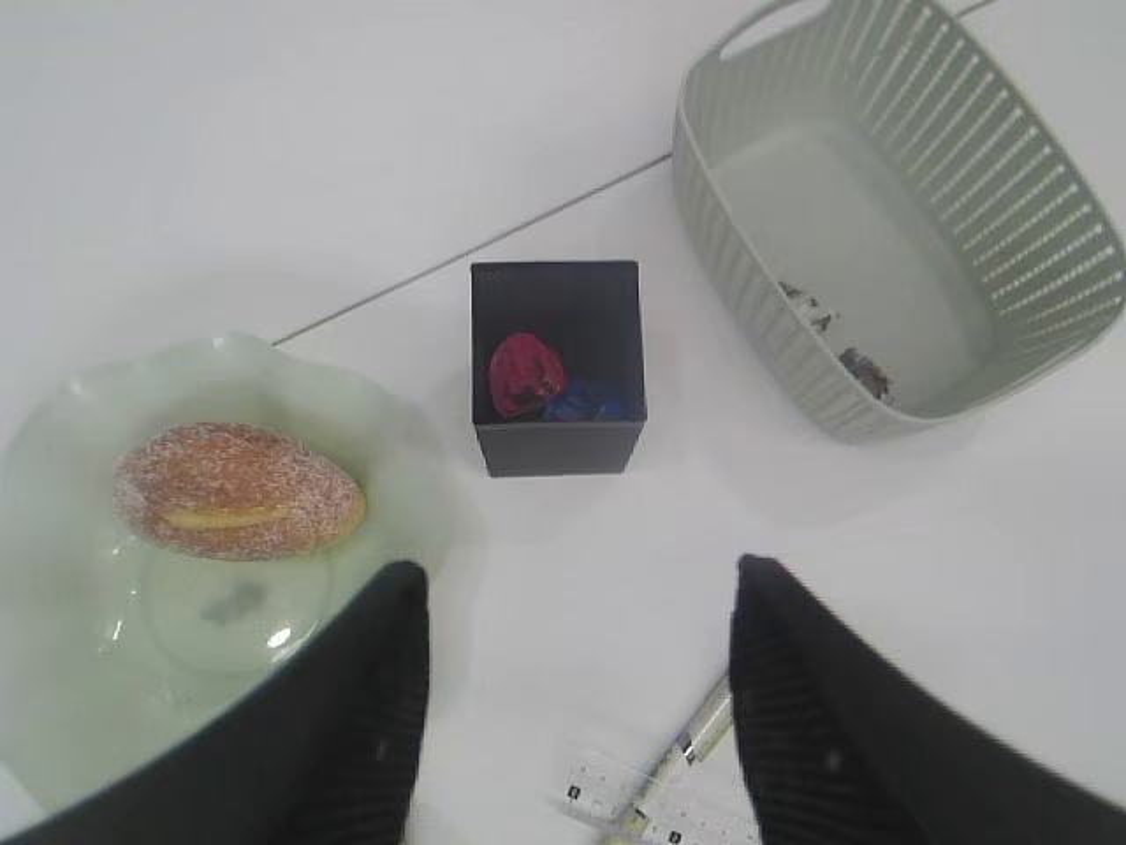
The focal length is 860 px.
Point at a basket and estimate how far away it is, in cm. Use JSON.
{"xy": [885, 212], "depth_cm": 49.3}
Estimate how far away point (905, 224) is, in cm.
49.1
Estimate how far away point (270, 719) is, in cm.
8.0
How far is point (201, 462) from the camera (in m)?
0.380
